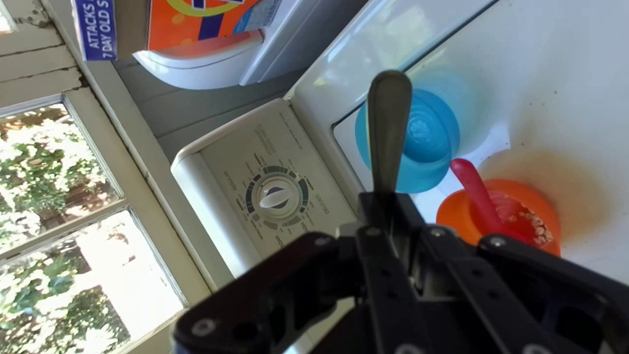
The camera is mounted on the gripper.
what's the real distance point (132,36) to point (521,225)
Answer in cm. Roughly 45.3 centimeters.
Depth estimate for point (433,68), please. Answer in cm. Maybe 37.0 centimeters.
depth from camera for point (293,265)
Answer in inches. It's 4.2 inches away.
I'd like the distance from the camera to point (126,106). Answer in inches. 26.8 inches, roughly.
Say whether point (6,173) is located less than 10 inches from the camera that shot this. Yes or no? no
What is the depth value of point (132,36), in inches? Maybe 15.2 inches.
